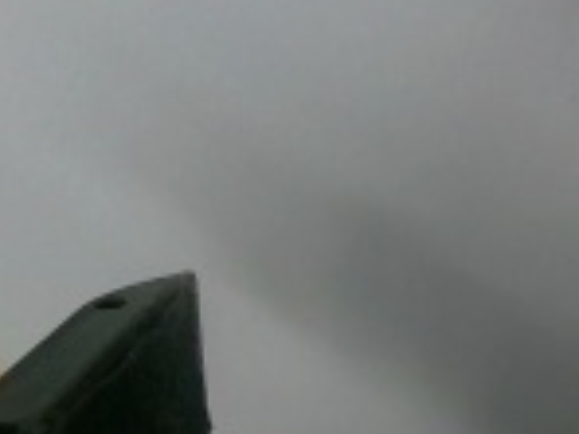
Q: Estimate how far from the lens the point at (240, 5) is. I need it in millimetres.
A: about 141 millimetres
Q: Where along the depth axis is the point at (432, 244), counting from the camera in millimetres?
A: about 131 millimetres
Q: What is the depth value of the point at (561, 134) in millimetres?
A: about 124 millimetres
